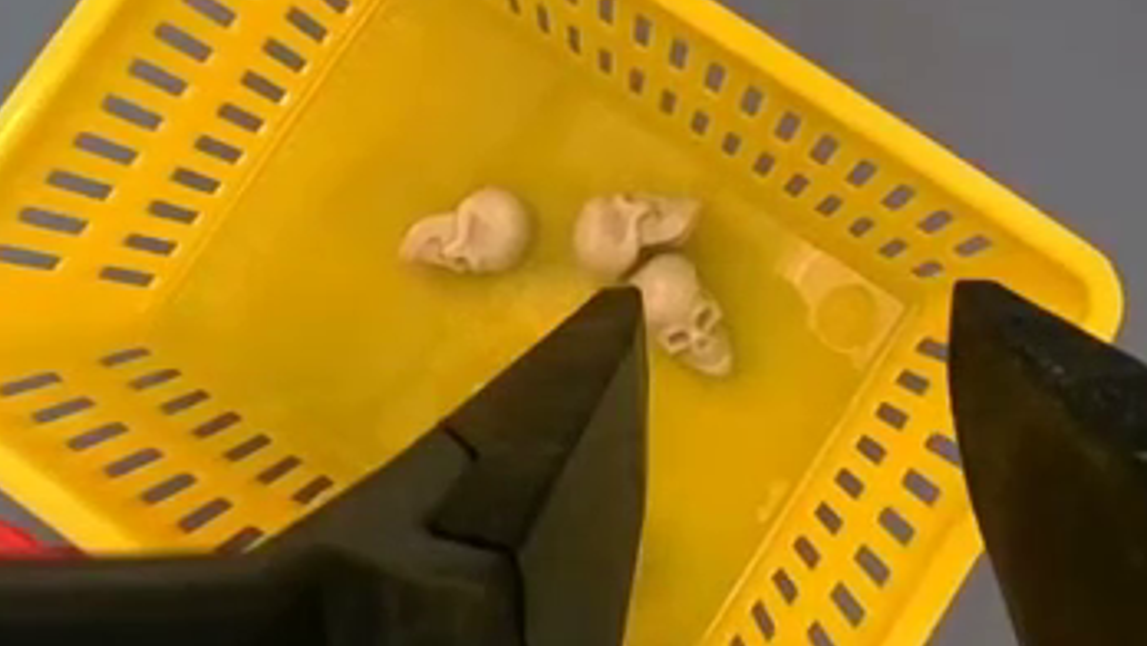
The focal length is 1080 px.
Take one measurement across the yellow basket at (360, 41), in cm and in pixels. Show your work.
Actual span ≈ 15.1 cm
Edge pixels: (46, 48), (934, 618)
Span in the image = sqrt((934 - 46)^2 + (618 - 48)^2) = 1055 px
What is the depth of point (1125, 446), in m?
0.071
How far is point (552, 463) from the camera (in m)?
0.070
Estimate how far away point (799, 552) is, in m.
0.192
